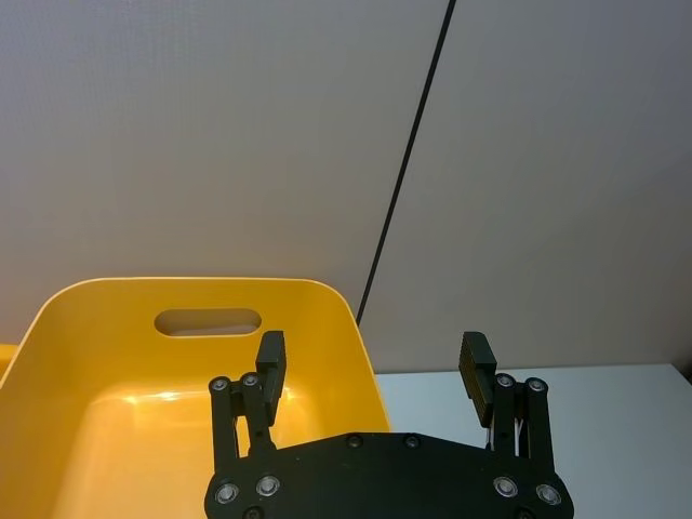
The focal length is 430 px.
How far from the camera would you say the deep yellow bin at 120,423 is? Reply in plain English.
In this image, the depth of the deep yellow bin at 120,423 is roughly 0.330 meters.
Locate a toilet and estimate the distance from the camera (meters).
I can't find the toilet in this picture.
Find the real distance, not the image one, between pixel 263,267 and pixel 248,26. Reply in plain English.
The distance from pixel 263,267 to pixel 248,26 is 0.162 meters.
